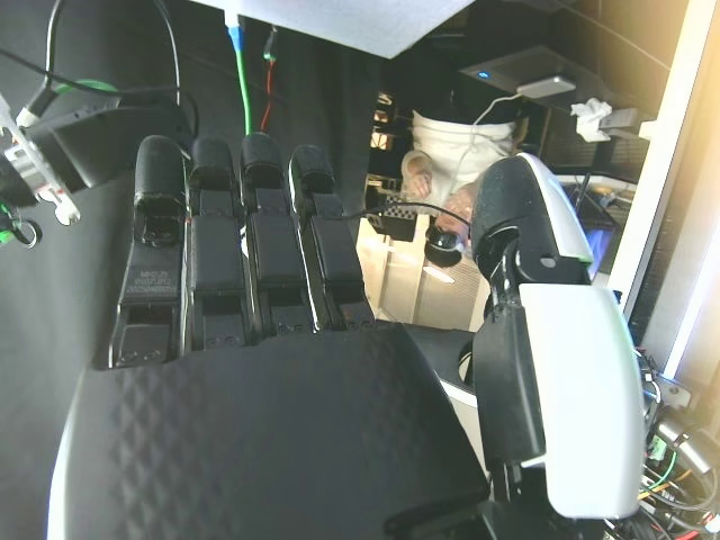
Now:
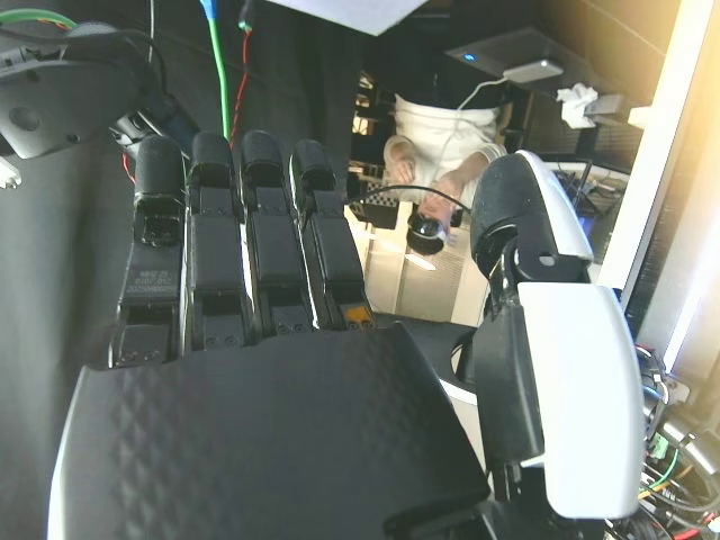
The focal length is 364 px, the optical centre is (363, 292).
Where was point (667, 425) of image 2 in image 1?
[662, 426]
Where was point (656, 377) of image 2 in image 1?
[647, 376]
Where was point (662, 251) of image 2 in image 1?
[664, 260]
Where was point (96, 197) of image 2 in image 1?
[129, 208]
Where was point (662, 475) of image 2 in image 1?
[660, 476]
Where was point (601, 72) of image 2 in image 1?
[613, 87]
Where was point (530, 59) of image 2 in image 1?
[543, 75]
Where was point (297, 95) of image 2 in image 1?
[317, 113]
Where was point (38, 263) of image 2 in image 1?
[76, 269]
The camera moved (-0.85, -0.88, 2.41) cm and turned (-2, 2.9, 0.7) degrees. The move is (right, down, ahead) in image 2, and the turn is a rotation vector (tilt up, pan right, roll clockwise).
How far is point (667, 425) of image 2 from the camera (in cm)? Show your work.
Same point in image 1: (662, 426)
Lens distortion: too large to triangulate
Depth ≈ 25.8 cm
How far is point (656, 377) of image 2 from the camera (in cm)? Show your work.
Same point in image 1: (647, 376)
Lens distortion: too large to triangulate
Depth ≈ 23.5 cm
